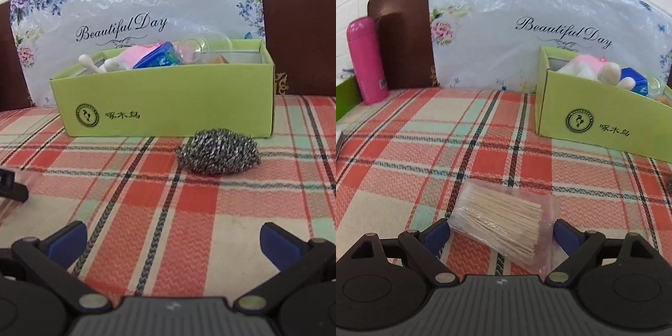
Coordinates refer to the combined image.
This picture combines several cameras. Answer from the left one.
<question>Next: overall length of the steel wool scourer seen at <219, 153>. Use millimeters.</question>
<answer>79 mm</answer>
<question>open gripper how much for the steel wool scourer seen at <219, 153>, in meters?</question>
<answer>0.043 m</answer>
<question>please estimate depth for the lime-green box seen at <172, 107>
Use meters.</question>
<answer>0.308 m</answer>
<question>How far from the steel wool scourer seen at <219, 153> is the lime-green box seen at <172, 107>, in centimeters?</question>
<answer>9.5 cm</answer>
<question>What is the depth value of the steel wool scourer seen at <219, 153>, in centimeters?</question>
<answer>24.1 cm</answer>
